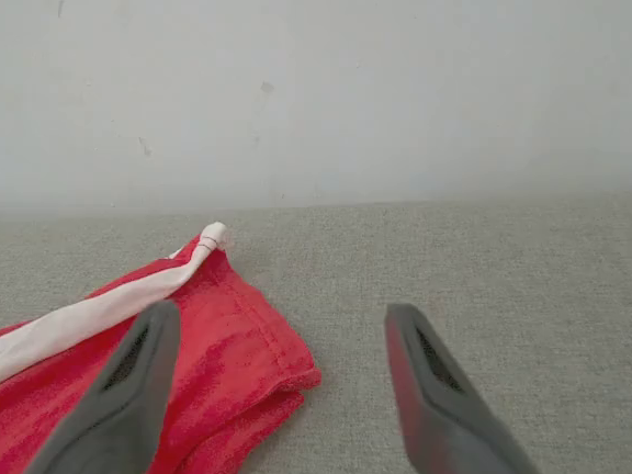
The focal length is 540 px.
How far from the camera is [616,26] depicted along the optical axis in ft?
1.268

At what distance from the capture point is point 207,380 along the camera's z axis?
23.8 cm

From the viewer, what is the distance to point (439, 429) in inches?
3.07

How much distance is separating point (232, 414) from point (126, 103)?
33.1 centimetres

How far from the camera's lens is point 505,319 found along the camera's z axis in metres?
0.274

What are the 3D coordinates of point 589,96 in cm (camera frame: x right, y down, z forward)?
(20.6, -10.6, 42.3)

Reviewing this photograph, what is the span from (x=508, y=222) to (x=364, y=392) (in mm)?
156

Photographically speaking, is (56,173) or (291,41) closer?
(291,41)

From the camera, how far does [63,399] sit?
24.2cm

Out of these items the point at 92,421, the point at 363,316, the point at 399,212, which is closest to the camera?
the point at 92,421

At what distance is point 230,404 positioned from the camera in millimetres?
226

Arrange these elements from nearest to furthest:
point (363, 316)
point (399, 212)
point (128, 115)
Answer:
point (363, 316) < point (399, 212) < point (128, 115)

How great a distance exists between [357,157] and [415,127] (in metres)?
0.056

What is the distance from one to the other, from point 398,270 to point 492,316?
57mm

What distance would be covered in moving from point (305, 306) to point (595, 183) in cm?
31.6

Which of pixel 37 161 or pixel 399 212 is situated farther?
pixel 37 161

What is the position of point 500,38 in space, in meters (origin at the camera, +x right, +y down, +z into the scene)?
(0.132, -0.142, 0.399)

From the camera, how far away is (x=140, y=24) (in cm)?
41.3

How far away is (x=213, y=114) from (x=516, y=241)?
0.885 feet

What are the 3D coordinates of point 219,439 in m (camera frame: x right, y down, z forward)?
(-0.039, 0.083, 0.217)

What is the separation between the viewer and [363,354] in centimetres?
26.1

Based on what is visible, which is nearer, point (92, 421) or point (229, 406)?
point (92, 421)

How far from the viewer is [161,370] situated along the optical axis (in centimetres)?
8.9
